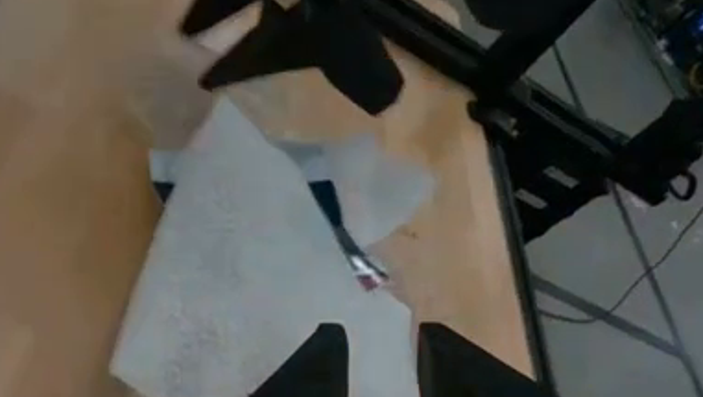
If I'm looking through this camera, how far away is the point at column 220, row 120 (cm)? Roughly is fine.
36cm
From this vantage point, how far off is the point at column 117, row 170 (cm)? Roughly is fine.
30cm
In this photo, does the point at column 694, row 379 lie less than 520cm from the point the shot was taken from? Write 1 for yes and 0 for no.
1
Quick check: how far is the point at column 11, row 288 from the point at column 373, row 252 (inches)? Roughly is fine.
8in
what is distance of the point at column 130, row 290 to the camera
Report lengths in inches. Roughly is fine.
10in
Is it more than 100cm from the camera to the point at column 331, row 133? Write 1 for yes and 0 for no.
0
